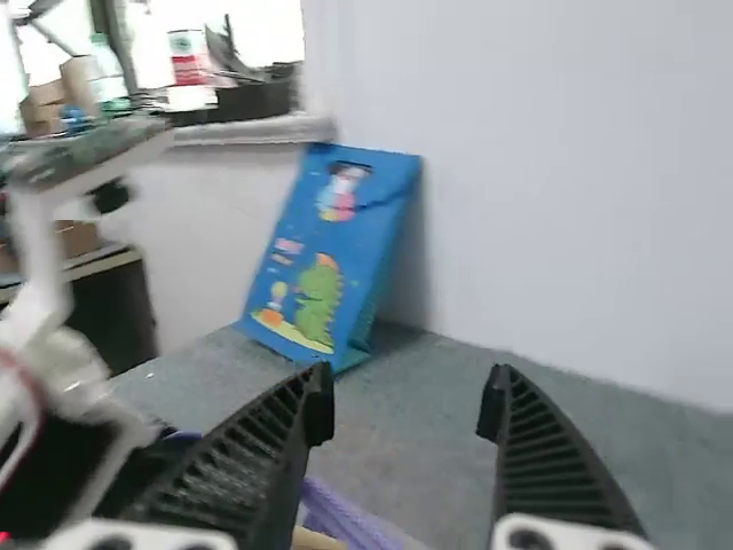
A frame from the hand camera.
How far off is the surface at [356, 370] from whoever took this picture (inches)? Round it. 23 inches.
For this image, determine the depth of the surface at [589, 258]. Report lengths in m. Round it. 0.49 meters, roughly.
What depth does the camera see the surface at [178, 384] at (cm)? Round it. It's 59 centimeters away.
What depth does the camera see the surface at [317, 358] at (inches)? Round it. Around 23 inches.
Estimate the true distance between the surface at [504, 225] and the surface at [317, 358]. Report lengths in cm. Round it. 25 centimeters or so.
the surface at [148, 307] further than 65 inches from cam No.
